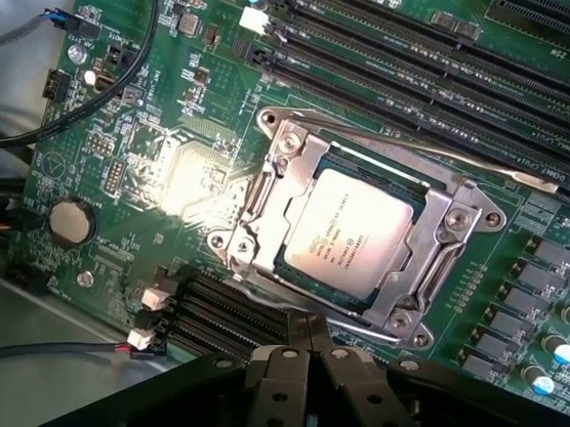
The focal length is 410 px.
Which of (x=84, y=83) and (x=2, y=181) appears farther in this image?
(x=2, y=181)

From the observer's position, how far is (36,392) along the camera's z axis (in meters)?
0.142

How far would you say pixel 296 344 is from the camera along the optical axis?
124 millimetres

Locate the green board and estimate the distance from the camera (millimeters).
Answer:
[112, 200], 179 millimeters

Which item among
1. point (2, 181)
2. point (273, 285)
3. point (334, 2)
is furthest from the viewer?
point (2, 181)

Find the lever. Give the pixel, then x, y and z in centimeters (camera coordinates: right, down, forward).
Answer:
[429, 150], at (5.3, -2.4, 15.1)

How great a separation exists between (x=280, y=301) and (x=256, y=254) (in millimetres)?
25

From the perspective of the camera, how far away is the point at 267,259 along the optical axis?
0.164 meters

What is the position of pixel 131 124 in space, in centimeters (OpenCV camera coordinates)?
(-6.6, -3.8, 17.1)

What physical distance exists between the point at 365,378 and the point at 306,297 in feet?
0.250

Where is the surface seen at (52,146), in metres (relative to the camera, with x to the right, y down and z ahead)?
(-0.106, -0.030, 0.180)

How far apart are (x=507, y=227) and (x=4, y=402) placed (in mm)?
190

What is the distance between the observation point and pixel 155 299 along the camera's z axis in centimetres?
16.2

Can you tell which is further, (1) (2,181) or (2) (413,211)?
(1) (2,181)

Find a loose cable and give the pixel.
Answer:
(30, 352)

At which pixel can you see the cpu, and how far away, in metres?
[351, 229], 0.155 metres

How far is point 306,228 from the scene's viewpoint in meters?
0.159

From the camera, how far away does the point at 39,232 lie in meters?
0.189

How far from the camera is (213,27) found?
15.8 centimetres

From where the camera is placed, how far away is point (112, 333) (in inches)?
7.38

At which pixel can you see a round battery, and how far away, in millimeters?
(73, 219), 178 millimeters

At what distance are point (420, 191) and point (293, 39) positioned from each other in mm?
74
